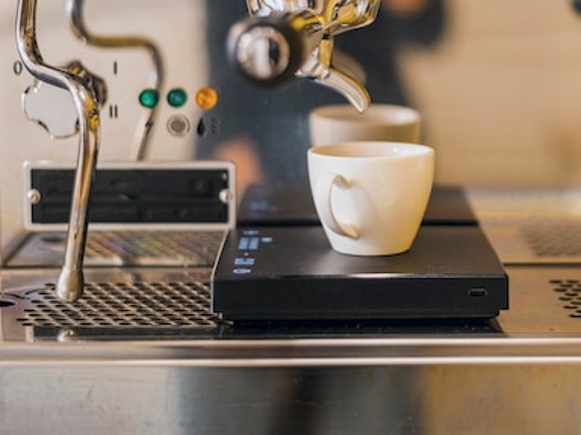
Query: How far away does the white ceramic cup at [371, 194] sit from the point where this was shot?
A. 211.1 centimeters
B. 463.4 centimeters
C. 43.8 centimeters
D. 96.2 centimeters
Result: D. 96.2 centimeters
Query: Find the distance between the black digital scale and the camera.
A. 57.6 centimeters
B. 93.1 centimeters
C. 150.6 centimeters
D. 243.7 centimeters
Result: B. 93.1 centimeters
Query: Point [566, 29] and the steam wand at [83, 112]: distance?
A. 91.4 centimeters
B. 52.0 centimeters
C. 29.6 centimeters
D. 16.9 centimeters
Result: C. 29.6 centimeters
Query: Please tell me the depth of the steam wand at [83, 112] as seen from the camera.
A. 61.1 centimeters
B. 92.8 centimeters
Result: B. 92.8 centimeters
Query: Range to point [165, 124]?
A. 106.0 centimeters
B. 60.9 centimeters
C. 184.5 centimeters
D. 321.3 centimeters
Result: A. 106.0 centimeters
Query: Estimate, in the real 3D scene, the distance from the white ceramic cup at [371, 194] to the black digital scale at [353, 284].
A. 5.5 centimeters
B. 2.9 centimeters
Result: A. 5.5 centimeters
